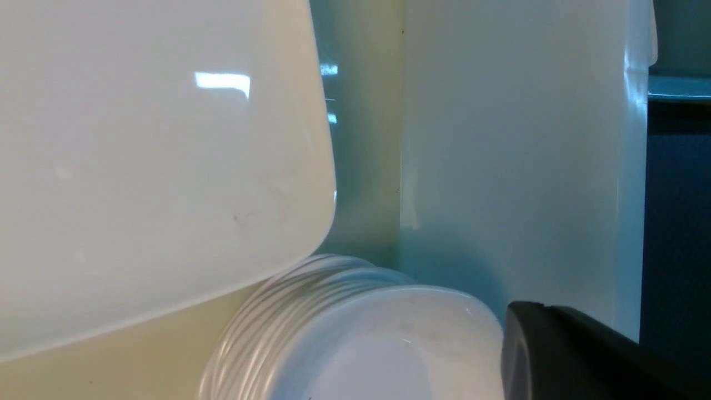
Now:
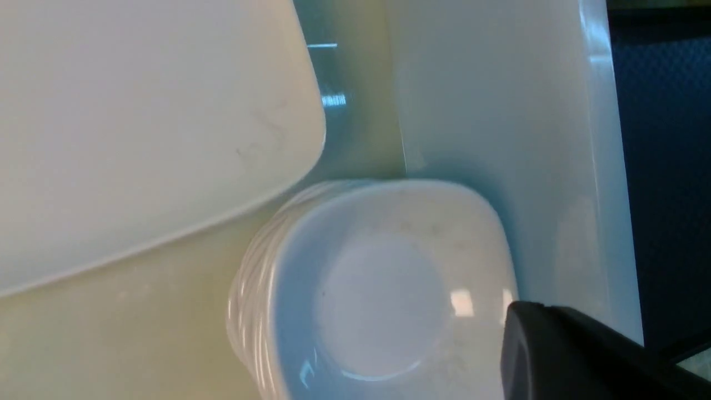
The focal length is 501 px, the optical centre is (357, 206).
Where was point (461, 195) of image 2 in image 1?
[470, 307]
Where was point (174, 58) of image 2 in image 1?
[179, 104]
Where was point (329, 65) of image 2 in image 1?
[343, 119]
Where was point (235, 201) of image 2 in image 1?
[222, 273]
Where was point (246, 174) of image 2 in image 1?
[240, 244]
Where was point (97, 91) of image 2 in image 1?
[83, 130]
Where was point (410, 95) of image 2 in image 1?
[421, 163]
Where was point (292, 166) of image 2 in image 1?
[291, 241]
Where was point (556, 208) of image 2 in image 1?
hidden
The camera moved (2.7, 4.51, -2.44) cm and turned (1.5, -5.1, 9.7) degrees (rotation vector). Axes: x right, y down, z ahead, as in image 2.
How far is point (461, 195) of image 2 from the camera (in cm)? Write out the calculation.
Same point in image 1: (470, 307)
Lens distortion: small
Corrected for the turn = (470, 307) rotated by (-1.5, 5.1, -9.7) degrees = (536, 298)
Disparity in y = 298 - 195 = 103 px
Pixels from centre = 298 - 206 = 92 px
Depth = (focal length * move down - pixels from centre * move ahead) / disparity = (501 * 4.51 - 92 * (-2.44)) / 103 = (2259.51 - (-224.48)) / 103 = 2483.99 / 103 = 24.1 cm
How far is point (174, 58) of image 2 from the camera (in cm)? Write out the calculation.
Same point in image 1: (179, 104)
Lens distortion: small
Corrected for the turn = (179, 104) rotated by (-1.5, 5.1, -9.7) degrees = (215, 147)
Disparity in y = 147 - 58 = 89 px
Pixels from centre = 147 - 206 = -59 px
Depth = (focal length * move down - pixels from centre * move ahead) / disparity = (501 * 4.51 - (-59) * (-2.44)) / 89 = (2259.51 - 143.96) / 89 = 2115.55 / 89 = 23.8 cm
